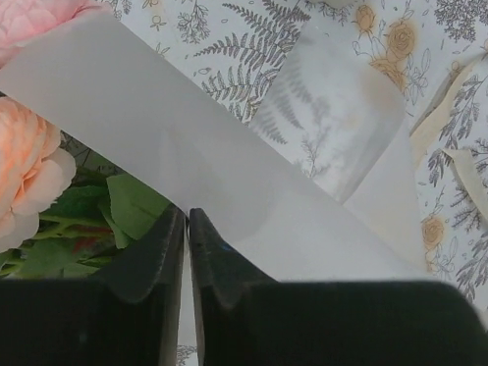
Query: I need to line up with the cream ribbon at 425,133. How far sideways? In centimetres, please. No need to be exact. Say it as you would aloud.
Result: Right by twenty centimetres
Query: Give the along-axis distance from the fingertip plane to the cream ribbon at 425,133. In centimetres, please. No need to be exact. Say it as you would aloud.
Result: Fifteen centimetres
